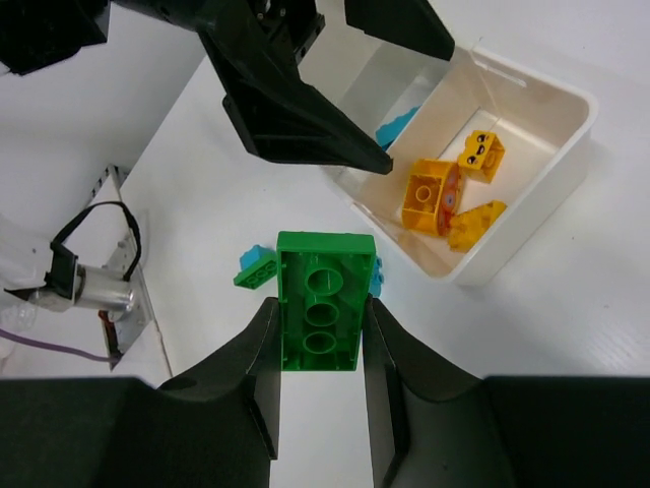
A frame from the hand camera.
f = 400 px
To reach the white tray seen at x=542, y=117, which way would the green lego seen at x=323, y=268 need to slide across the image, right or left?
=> right
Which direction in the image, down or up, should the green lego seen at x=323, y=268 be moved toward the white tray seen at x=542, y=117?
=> up
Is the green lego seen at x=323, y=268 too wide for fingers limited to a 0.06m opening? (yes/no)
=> No.
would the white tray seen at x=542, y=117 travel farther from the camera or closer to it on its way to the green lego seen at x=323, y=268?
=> closer
